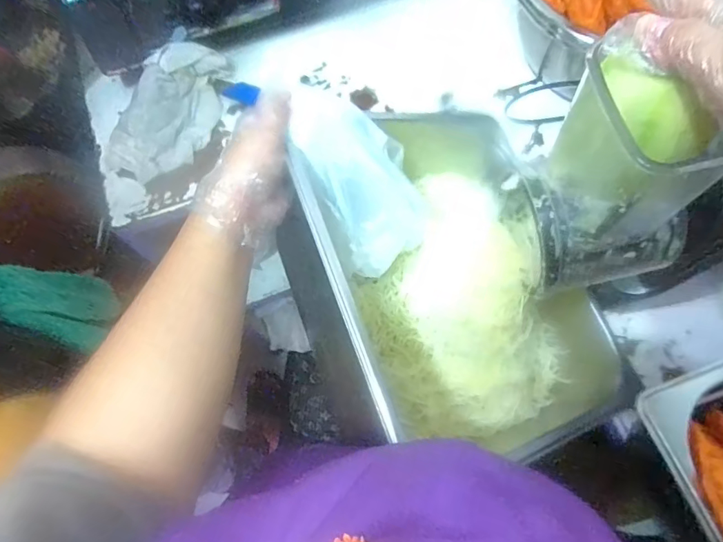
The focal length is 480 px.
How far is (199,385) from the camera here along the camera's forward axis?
0.31 metres

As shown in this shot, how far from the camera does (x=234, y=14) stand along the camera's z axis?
57.6 cm

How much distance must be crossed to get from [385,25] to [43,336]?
52.1cm

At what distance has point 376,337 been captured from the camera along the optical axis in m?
0.48

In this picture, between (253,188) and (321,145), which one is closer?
(253,188)

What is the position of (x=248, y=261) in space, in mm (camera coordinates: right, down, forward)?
(-88, -7, 375)

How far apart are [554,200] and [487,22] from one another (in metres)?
0.35

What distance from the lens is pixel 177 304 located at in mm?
321

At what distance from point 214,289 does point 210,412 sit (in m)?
0.08

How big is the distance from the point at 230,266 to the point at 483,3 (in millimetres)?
452

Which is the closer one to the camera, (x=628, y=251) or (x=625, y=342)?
(x=628, y=251)

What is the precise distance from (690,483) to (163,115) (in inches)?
23.78

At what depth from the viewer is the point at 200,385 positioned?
1.014 feet

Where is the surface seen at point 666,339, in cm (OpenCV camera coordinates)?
(29.8, 6.7, 46.8)

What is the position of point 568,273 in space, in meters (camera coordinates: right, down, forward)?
(0.149, 0.002, 0.344)

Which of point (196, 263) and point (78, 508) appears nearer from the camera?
point (78, 508)

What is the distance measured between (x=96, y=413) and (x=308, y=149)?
0.787 ft

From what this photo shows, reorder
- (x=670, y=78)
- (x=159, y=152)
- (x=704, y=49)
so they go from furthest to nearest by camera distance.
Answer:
(x=159, y=152) > (x=670, y=78) > (x=704, y=49)

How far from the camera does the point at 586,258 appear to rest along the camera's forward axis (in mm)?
337

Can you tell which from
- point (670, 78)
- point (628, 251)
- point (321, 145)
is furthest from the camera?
point (321, 145)

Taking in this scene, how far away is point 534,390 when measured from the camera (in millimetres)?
475

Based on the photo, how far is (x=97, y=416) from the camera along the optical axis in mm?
276

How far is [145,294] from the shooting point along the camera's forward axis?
32.7 cm
